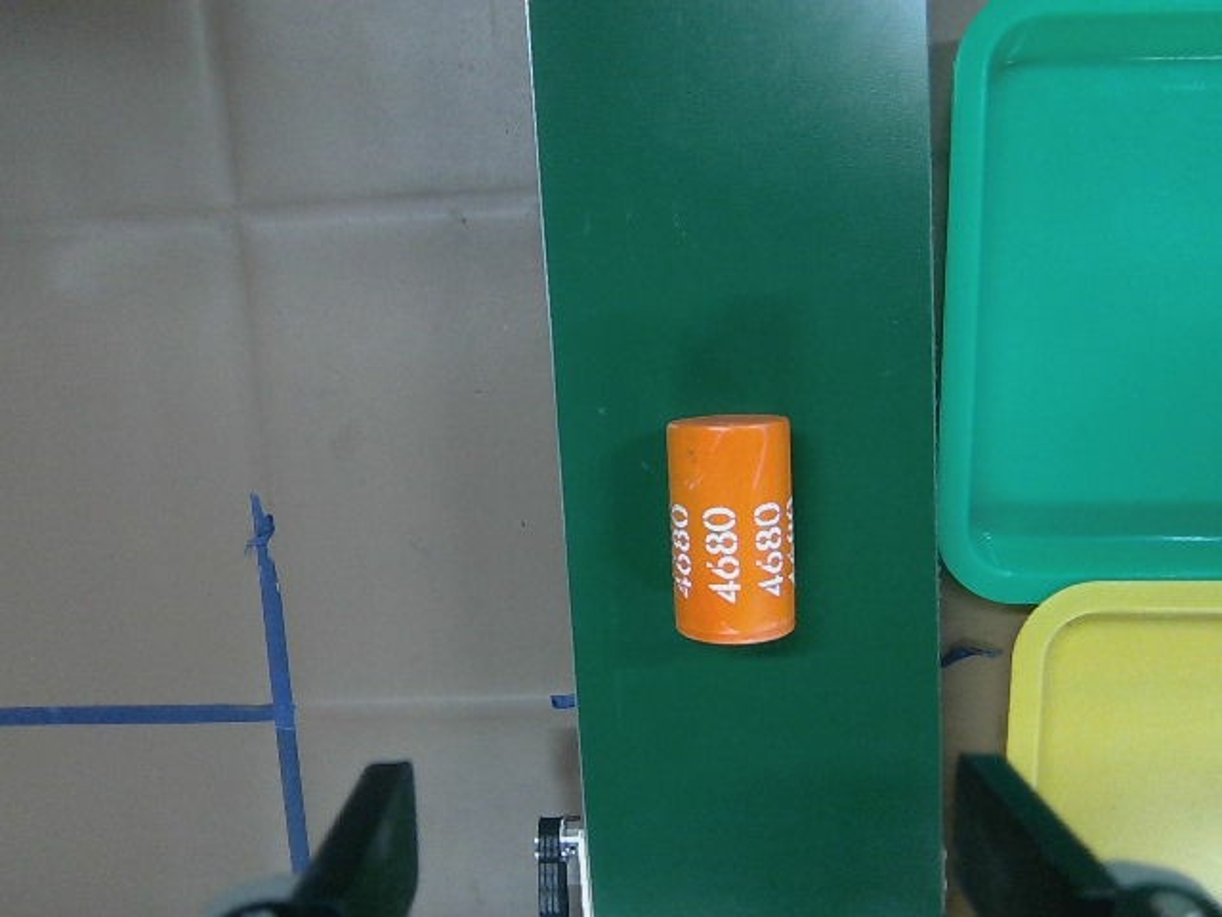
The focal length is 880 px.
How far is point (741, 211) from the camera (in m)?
0.336
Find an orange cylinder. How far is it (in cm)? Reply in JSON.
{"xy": [728, 459], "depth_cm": 31.9}
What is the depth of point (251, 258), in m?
0.419
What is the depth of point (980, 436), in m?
0.412
